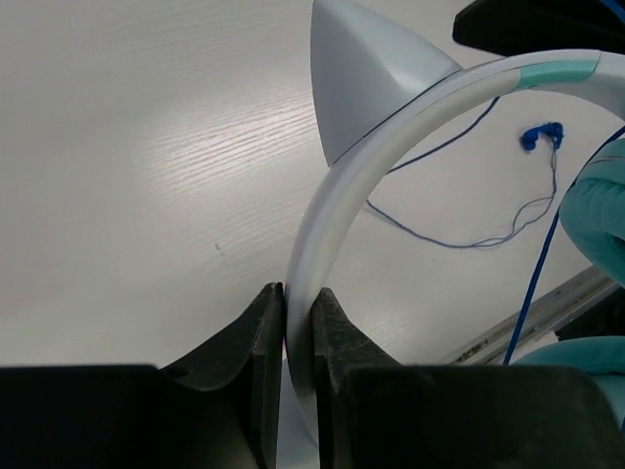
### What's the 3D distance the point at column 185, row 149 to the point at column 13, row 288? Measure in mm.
171

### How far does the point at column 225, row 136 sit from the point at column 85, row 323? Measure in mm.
194

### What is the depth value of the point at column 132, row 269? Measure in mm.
343

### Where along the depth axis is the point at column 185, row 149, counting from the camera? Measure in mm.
368

